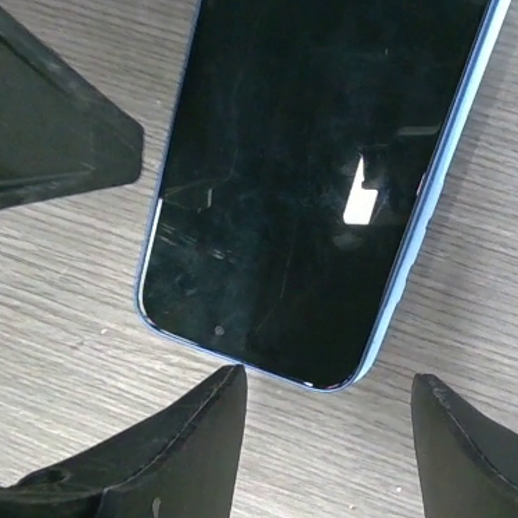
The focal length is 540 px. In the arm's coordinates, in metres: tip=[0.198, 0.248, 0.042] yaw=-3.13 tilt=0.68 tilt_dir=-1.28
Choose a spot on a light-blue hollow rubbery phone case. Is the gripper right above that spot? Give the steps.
Light-blue hollow rubbery phone case: at (454, 128)
Spot straight below the gripper: (332, 378)
Offset right in the image ≈ 0.031 m
Offset up in the image ≈ 0.069 m
Image right, in the arm's axes = (cos(yaw), sin(yaw)) = (cos(-3.13), sin(-3.13)) = (-1.000, -0.012)
Image up, in the arm's axes = (-sin(yaw), cos(yaw)) = (0.012, -1.000)
Move = offset right × image right + offset up × image up = 0.031 × (-1.000, -0.012) + 0.069 × (0.012, -1.000) = (-0.030, -0.069) m
Goal = tip + move = (0.198, 0.248) + (-0.030, -0.069) = (0.168, 0.179) m
Length of the move = √((-0.030)² + (-0.069)²) = 0.075 m
Lined up (within 0.02 m)? 0.075 ≥ 0.02, so no
